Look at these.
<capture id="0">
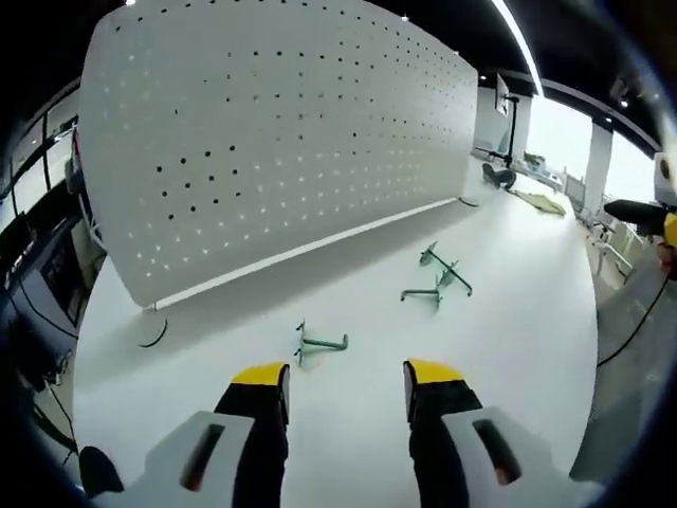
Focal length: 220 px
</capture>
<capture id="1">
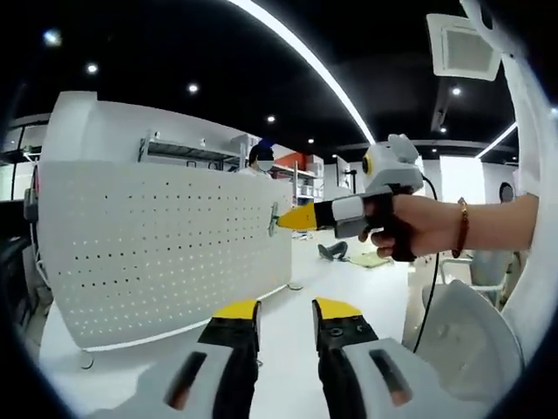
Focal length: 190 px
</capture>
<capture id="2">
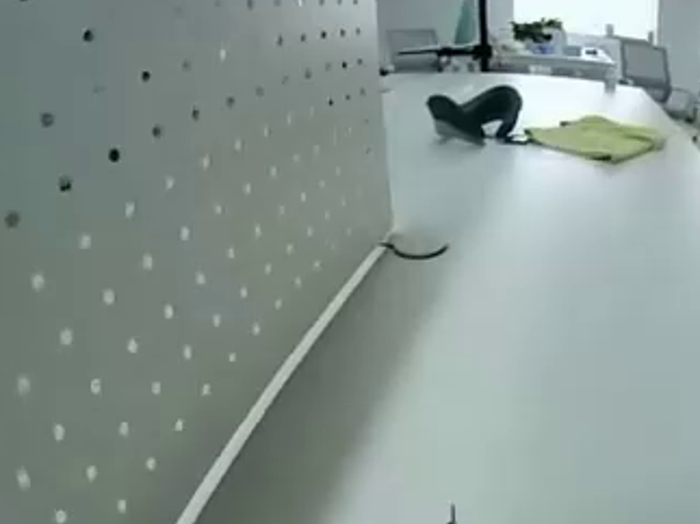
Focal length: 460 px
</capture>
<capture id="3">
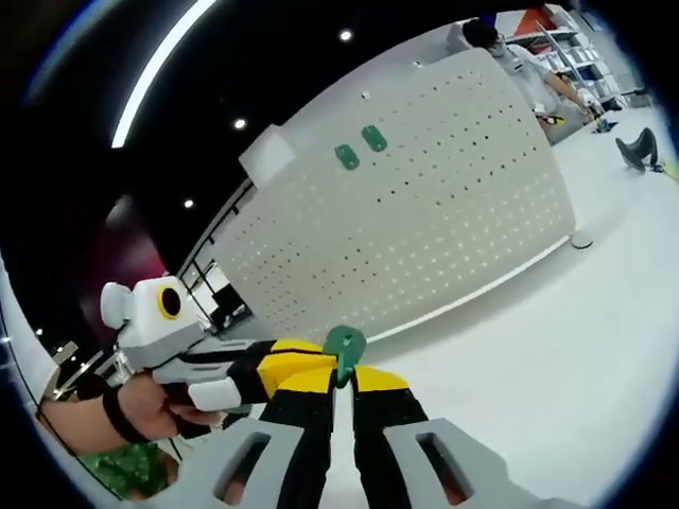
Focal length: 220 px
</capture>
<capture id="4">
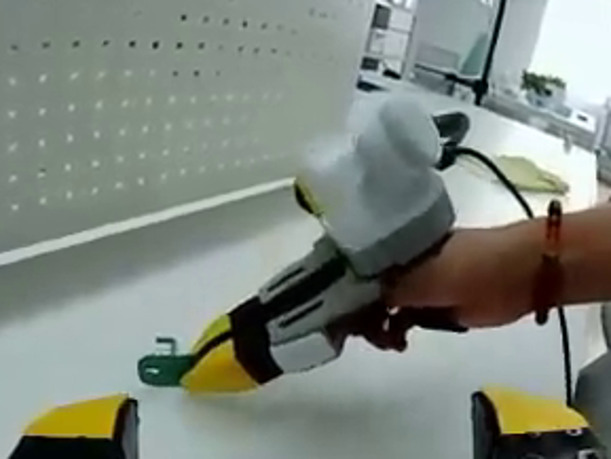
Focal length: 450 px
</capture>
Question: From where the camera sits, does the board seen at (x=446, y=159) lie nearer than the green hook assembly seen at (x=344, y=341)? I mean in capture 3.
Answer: no

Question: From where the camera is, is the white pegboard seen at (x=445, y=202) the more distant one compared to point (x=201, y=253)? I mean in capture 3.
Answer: no

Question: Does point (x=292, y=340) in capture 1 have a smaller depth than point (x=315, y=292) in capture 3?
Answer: yes

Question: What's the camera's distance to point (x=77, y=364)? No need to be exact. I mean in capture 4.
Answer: approximately 259mm

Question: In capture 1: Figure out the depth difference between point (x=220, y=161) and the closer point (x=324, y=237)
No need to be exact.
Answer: approximately 1444mm

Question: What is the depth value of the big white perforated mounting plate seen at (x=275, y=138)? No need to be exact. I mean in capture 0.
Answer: approximately 205mm

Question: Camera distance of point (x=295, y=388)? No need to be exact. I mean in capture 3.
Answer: approximately 80mm

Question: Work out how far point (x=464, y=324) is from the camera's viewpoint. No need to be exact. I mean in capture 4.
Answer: approximately 260mm

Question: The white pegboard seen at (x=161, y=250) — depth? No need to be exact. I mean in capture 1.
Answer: approximately 303mm

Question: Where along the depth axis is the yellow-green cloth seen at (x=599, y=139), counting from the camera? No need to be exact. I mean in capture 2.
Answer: approximately 695mm

